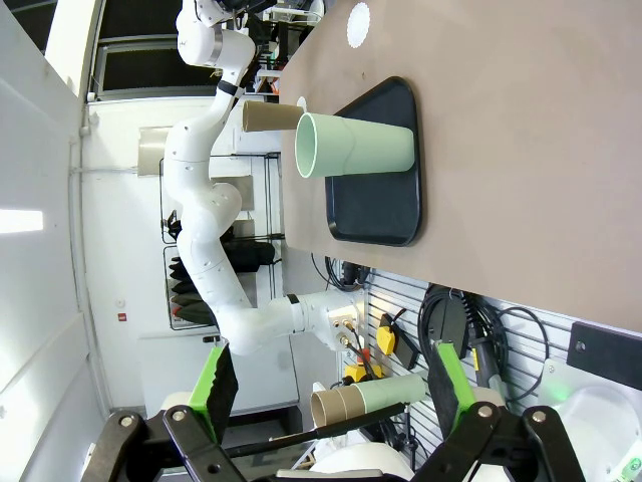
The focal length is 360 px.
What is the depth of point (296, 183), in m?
1.034
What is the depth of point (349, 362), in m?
1.001
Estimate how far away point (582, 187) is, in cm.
26.4
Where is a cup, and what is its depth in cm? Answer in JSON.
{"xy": [333, 145], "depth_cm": 43.9}
